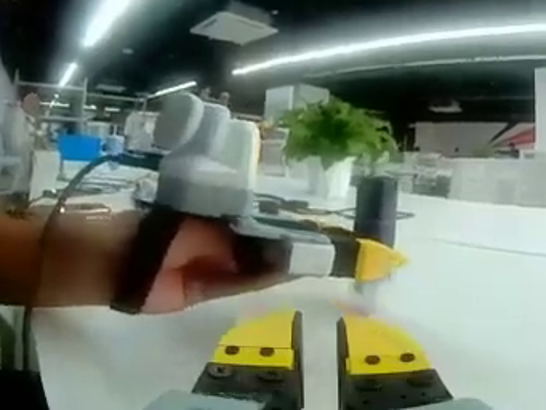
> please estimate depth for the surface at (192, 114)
20.5 centimetres
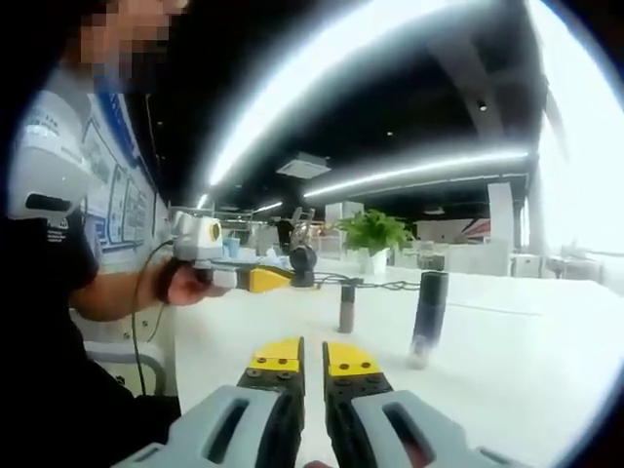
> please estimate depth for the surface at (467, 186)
418.8 centimetres
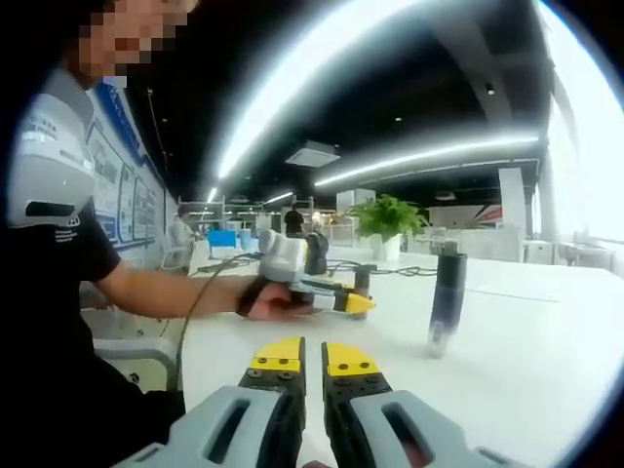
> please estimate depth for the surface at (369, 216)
91.1 centimetres
